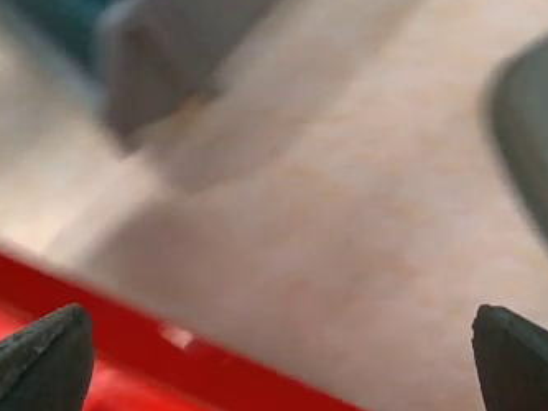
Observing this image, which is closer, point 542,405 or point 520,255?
point 542,405

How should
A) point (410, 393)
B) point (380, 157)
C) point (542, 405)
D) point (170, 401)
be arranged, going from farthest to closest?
point (380, 157) → point (410, 393) → point (170, 401) → point (542, 405)

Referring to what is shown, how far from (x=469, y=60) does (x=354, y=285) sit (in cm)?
21.6

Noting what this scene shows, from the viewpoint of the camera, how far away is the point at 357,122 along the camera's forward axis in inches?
21.86

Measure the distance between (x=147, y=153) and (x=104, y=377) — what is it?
39.6 cm

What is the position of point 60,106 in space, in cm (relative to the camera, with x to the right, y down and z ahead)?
(-20.1, -9.3, 62.1)

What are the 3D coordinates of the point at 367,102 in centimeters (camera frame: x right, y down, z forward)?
(8.1, -8.8, 55.8)

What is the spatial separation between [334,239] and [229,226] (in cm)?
9.2

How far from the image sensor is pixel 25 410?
112 mm

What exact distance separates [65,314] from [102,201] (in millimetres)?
466

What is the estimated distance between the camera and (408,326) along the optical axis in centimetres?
50.5

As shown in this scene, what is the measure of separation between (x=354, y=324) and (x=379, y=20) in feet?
0.88

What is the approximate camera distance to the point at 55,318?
13.3 cm

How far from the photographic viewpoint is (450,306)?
0.50 m

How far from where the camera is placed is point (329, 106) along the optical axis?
0.56 meters

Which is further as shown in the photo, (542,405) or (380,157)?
(380,157)

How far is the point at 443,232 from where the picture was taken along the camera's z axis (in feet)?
1.70

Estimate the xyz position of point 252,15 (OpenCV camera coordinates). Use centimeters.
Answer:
(-1.8, -16.7, 57.7)

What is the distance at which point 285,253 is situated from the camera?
540 millimetres

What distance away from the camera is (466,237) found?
513 millimetres

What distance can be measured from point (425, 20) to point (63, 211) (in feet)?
1.20

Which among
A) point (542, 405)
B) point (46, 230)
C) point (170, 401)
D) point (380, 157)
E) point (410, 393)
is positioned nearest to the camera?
point (542, 405)
